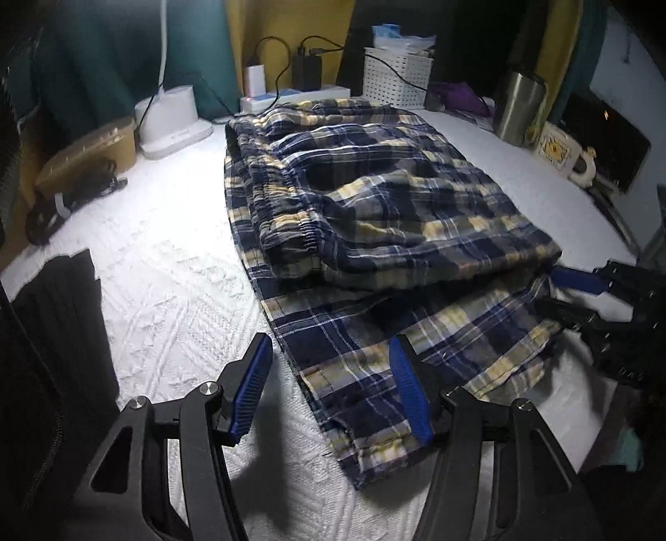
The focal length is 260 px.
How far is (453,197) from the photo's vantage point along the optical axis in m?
0.167

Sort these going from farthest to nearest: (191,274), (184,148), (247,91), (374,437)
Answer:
(247,91)
(184,148)
(191,274)
(374,437)

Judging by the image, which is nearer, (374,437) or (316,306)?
(374,437)

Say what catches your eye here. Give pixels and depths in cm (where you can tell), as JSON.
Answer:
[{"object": "white textured bedspread", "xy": [167, 291], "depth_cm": 13.1}, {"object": "white basket", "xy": [396, 75], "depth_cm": 31.8}, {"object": "tan box", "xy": [88, 154]}]

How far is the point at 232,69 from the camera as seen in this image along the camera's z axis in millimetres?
261

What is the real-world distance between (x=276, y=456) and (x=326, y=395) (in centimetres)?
3.7

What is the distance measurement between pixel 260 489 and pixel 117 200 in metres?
0.275

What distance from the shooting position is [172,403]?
6.7 centimetres

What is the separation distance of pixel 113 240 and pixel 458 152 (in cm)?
34.5

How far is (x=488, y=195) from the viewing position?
191mm

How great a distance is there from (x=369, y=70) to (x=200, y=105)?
0.295 meters

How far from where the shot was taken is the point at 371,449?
0.082 meters

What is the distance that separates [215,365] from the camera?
0.109 metres

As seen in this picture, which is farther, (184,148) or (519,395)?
(184,148)

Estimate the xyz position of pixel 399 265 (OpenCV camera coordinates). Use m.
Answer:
(0.033, -0.004, 0.118)

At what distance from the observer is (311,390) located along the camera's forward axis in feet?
0.312

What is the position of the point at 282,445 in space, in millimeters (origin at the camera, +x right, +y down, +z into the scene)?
(-21, 74, 91)

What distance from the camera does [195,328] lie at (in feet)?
0.391
